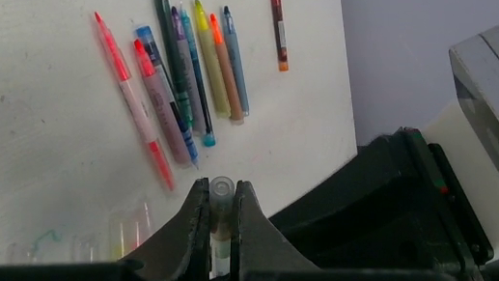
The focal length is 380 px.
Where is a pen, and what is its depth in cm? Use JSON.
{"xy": [148, 132], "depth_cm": 26.6}
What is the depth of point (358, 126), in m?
0.742
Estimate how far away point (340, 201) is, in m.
0.158
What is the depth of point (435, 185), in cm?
14.1
